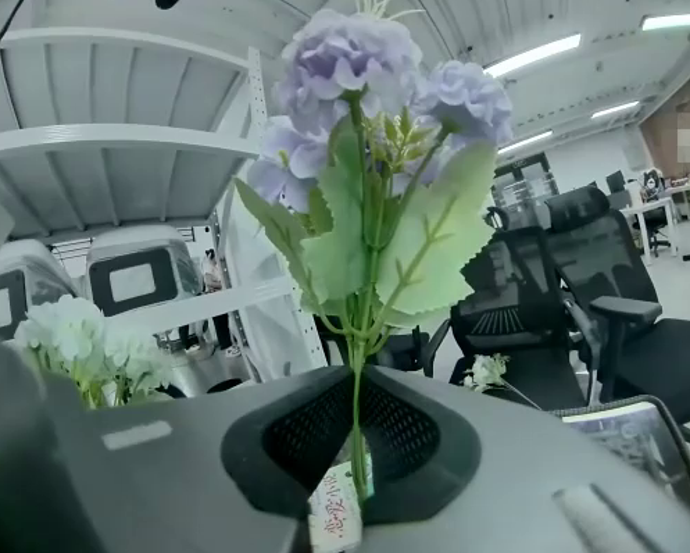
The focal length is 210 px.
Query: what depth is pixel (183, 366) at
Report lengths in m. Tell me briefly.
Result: Maybe 2.954 meters.
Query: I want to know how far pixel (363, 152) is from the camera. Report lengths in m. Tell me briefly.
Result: 0.091 meters, roughly.
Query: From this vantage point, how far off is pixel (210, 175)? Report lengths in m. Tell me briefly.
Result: About 0.621 meters from the camera.
